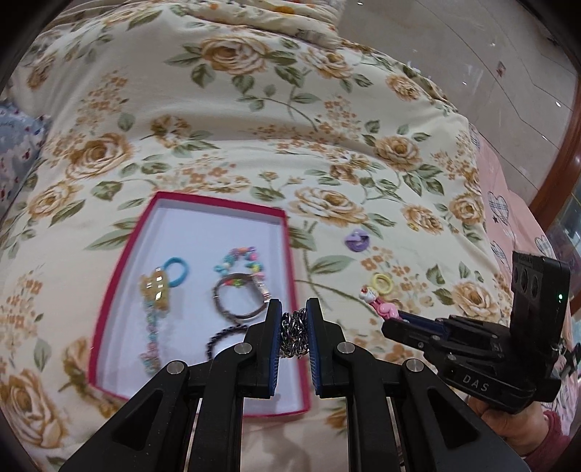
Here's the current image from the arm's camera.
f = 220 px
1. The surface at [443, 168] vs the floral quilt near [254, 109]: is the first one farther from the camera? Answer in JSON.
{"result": true}
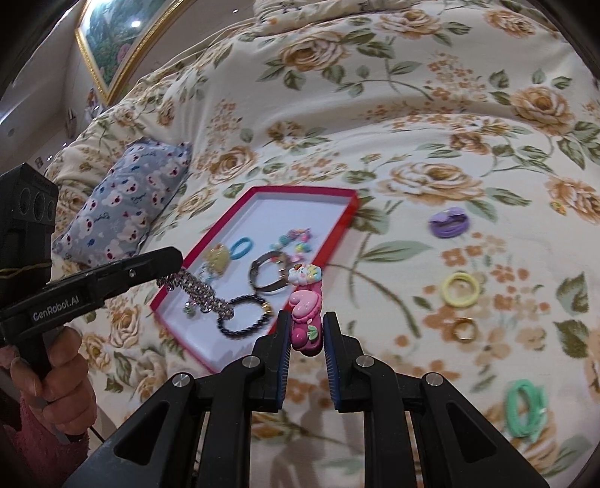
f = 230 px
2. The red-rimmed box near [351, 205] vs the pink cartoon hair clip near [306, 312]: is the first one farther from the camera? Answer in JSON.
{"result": true}
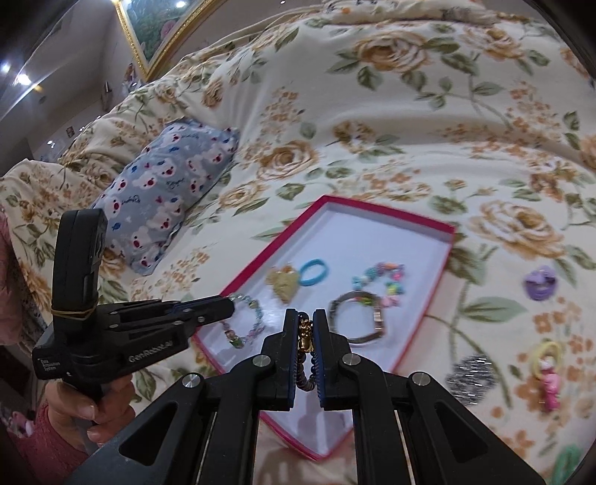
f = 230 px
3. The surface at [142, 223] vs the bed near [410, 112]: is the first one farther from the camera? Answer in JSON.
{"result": true}
